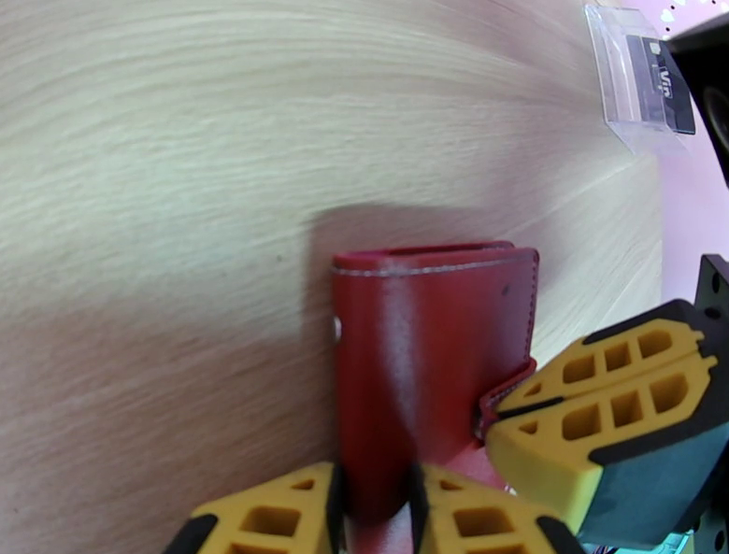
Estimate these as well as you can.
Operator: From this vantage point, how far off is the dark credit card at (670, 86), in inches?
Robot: 8.1 inches.
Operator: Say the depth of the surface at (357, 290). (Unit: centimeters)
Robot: 7.7 centimeters.
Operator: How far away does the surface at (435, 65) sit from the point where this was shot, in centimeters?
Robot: 10.4 centimeters.
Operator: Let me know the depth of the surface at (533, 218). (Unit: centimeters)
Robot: 14.5 centimeters.
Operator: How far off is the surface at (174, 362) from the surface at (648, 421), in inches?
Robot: 3.9 inches.
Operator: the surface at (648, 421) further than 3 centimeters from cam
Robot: Yep.
